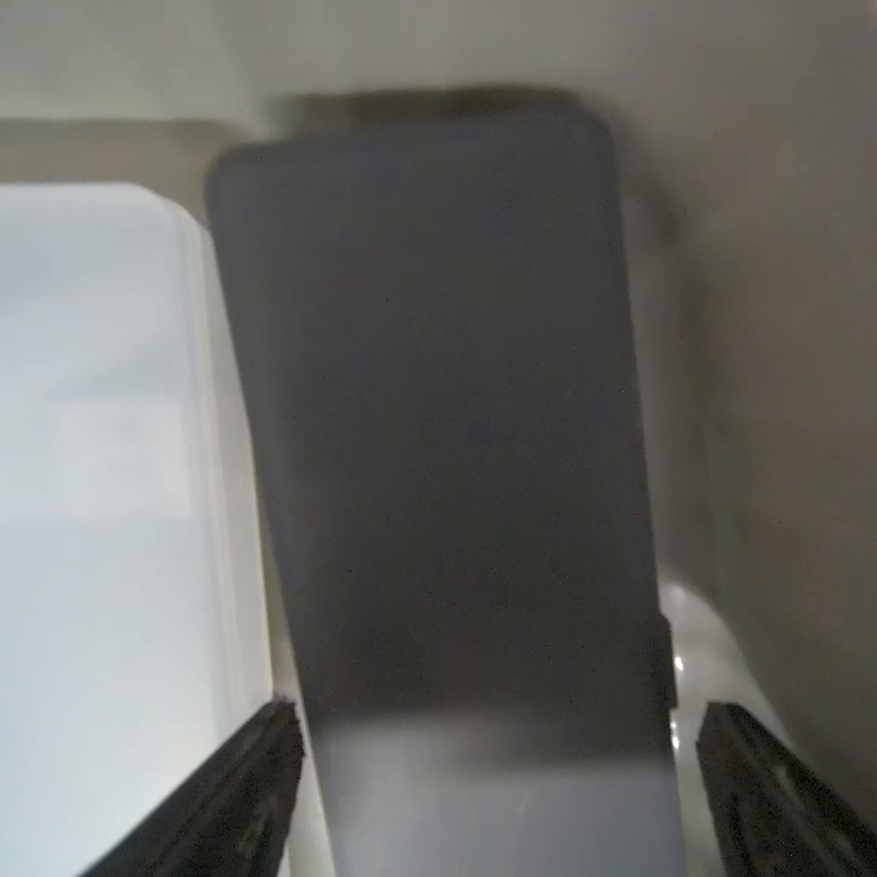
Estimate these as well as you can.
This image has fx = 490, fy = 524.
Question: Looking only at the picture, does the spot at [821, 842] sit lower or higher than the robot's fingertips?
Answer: Lower.

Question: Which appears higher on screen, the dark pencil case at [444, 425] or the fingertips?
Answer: The dark pencil case at [444, 425].

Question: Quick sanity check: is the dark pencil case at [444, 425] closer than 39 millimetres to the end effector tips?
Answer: No.

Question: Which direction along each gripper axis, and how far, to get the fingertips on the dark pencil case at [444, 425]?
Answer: Left by 10 millimetres / up by 52 millimetres / forward by 14 millimetres.

